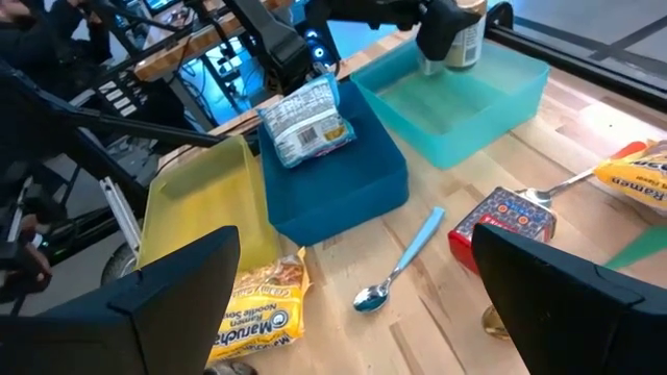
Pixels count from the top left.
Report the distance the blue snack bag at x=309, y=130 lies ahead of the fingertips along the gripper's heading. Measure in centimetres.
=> 44.3 cm along the approach axis.
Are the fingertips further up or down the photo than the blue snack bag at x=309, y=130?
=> In the photo, the fingertips appear further down.
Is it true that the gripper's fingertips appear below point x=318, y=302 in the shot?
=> Nope.
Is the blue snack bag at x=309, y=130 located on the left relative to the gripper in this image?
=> yep
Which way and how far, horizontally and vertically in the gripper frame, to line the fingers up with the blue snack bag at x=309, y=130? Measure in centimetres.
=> The gripper should go 4.9 cm to the left and 5.4 cm down.
